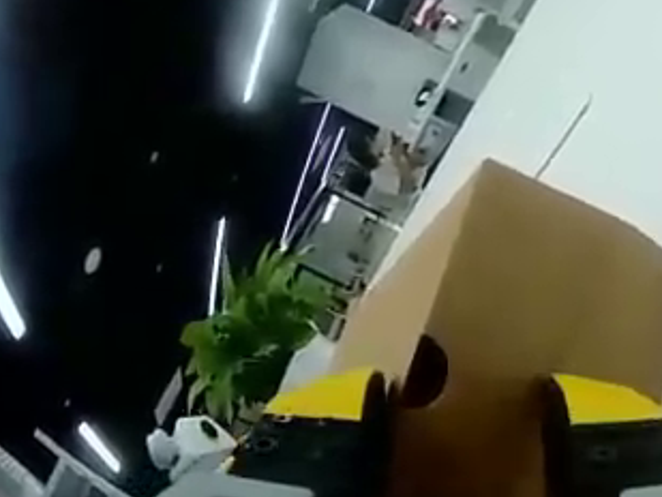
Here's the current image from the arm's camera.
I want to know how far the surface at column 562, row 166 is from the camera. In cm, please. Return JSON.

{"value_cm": 30.6}

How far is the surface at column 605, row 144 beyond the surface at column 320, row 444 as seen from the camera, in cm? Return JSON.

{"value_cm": 15.5}

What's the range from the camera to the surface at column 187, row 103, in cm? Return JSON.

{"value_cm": 327.6}

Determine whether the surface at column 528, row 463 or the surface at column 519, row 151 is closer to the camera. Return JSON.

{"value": "surface at column 528, row 463"}

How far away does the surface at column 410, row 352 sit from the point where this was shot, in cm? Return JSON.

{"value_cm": 12.6}

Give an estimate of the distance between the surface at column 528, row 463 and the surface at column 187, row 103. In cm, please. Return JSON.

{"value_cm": 357.3}

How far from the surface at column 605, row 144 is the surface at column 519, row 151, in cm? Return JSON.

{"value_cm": 19.4}

